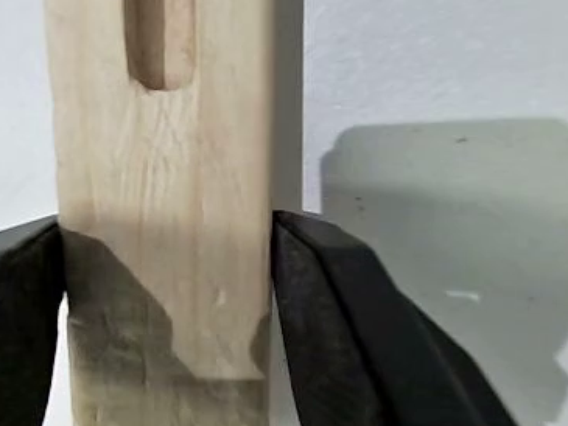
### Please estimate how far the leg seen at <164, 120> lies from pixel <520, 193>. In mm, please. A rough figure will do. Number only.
73

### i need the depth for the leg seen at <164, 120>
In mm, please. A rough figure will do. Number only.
82

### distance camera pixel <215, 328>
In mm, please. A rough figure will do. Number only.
86

